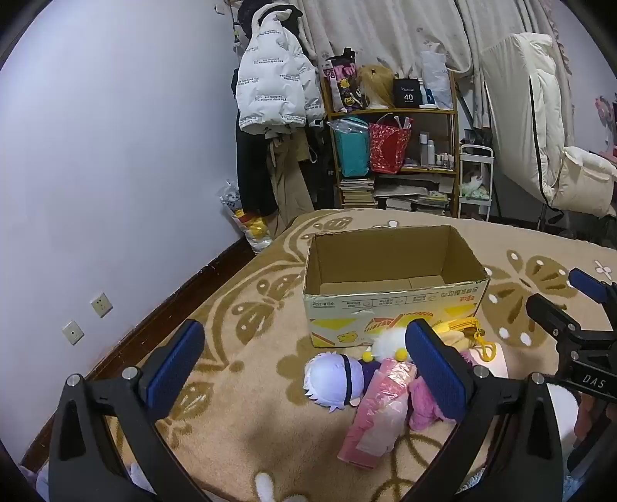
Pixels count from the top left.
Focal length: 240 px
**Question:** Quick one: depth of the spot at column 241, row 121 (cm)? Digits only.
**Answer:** 86.0

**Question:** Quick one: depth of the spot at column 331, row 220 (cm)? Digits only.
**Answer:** 72.3

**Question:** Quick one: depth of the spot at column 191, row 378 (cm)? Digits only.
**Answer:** 31.4

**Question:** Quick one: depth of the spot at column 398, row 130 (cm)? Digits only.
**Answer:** 97.2

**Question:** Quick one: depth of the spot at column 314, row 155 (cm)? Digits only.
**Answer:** 132.9

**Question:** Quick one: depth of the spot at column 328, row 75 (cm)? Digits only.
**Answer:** 98.3

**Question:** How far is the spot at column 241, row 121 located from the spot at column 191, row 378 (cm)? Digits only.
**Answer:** 92.7

